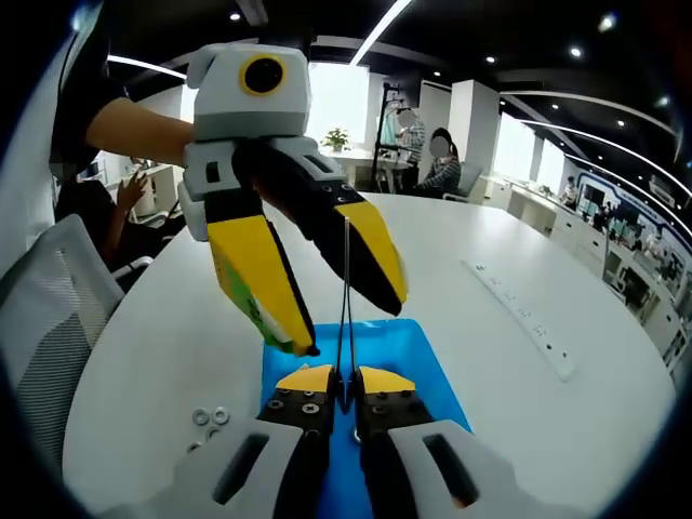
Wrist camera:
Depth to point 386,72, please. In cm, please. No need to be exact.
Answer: 319 cm.
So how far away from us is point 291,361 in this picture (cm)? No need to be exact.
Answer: 17 cm.
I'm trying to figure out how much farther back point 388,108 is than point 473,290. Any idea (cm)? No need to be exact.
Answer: 130 cm.
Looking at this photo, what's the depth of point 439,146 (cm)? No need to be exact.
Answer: 183 cm.
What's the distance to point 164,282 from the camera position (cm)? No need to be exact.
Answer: 26 cm.
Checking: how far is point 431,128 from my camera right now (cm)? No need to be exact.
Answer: 368 cm.
